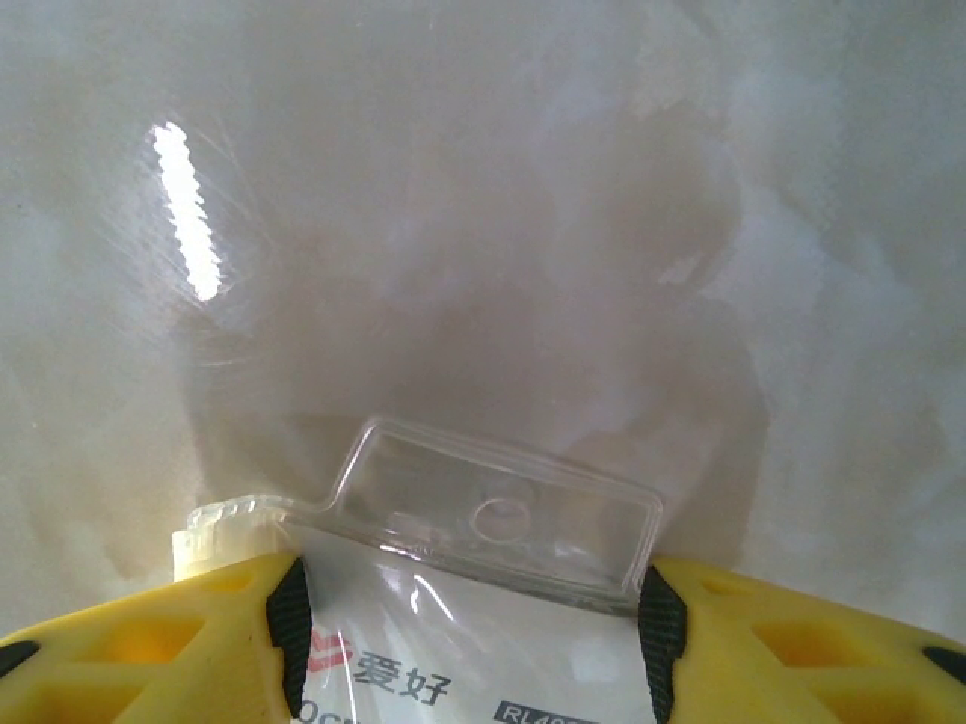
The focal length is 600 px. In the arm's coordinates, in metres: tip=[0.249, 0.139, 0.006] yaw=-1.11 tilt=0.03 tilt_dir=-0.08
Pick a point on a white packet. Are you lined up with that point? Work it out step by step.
White packet: at (453, 664)
Going straight down, the gripper lands at: (478, 583)
Error right in the picture ~ -0.004 m
Error up in the picture ~ -0.013 m
Picture right, in the arm's axes = (cos(yaw), sin(yaw)) = (cos(-1.11), sin(-1.11)) = (0.445, -0.896)
Picture up, in the arm's axes = (-sin(yaw), cos(yaw)) = (0.896, 0.445)
Move = error right * picture right + error up * picture up = -0.004 * (0.445, -0.896) + (-0.013) * (0.896, 0.445) = (-0.013, -0.002) m
New position = tip + move = (0.249, 0.139) + (-0.013, -0.002) = (0.236, 0.137) m
Distance to move = sqrt((-0.013)**2 + (-0.002)**2) = 0.013 m
Lined up (within 0.02 m)? 0.013 < 0.02, so yes
